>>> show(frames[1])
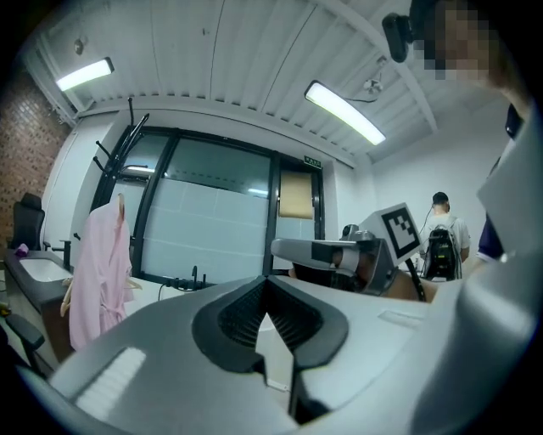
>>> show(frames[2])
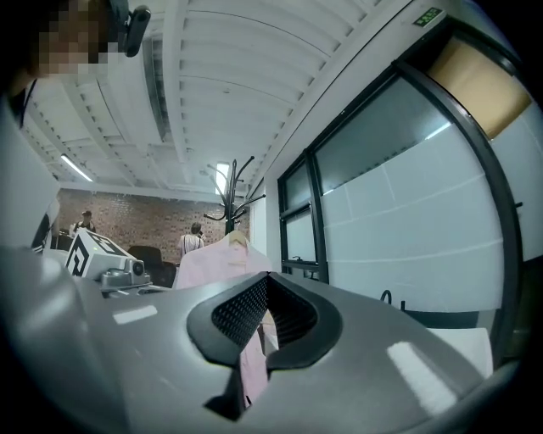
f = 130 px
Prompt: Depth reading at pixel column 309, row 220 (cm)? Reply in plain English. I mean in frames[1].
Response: Close to 205 cm.

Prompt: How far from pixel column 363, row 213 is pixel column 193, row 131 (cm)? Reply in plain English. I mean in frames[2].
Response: I get 248 cm.

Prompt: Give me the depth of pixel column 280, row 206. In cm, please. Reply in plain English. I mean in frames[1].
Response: Around 194 cm.

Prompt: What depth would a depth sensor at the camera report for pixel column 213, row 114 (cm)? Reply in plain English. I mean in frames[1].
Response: Maybe 136 cm.

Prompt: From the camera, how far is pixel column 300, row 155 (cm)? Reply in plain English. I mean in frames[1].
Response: Approximately 205 cm.

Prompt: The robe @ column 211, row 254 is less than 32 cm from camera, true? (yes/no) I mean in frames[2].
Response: no

